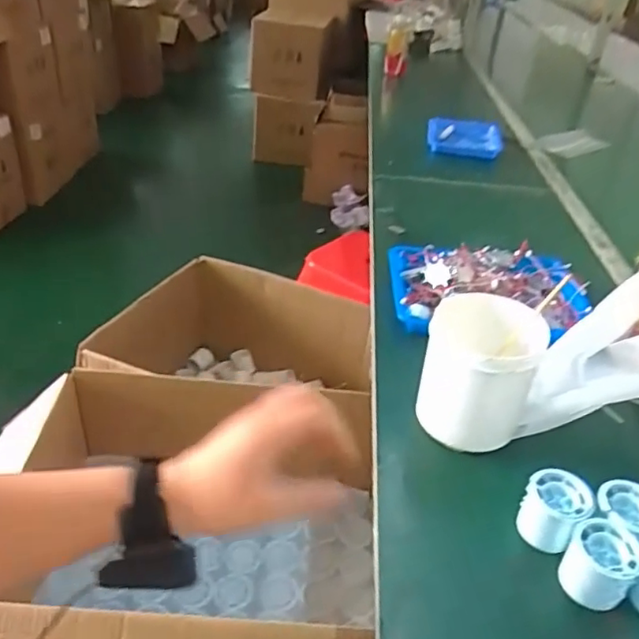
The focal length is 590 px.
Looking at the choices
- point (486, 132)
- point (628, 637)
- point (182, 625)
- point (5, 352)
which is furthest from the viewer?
point (5, 352)

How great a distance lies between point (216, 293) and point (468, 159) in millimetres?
696

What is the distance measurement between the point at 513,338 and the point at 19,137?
2175mm

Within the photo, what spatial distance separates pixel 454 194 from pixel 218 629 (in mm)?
959

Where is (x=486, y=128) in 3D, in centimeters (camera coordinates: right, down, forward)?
(43.9, -50.3, 155.3)

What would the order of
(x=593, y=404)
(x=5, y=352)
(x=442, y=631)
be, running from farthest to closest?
1. (x=5, y=352)
2. (x=593, y=404)
3. (x=442, y=631)

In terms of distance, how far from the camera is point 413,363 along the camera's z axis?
29.61 inches

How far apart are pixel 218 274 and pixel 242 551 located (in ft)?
2.385

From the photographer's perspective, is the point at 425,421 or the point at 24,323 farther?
the point at 24,323

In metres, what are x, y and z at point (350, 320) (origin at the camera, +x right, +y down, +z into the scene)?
(0.077, 0.003, 1.455)

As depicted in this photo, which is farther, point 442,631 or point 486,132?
point 486,132

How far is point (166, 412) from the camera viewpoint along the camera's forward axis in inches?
35.67

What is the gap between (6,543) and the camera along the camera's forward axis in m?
0.407

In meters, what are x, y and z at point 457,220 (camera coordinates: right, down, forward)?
(0.295, -0.213, 1.267)

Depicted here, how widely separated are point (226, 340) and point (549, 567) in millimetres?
1132

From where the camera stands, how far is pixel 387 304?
31.88 inches

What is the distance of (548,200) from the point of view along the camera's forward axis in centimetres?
119.1

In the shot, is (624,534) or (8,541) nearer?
(8,541)

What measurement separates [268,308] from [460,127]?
0.710m

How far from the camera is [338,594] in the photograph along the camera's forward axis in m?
0.845

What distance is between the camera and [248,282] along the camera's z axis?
144.2 cm

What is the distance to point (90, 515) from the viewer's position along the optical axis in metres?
0.420

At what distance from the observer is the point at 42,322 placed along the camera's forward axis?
6.955 feet
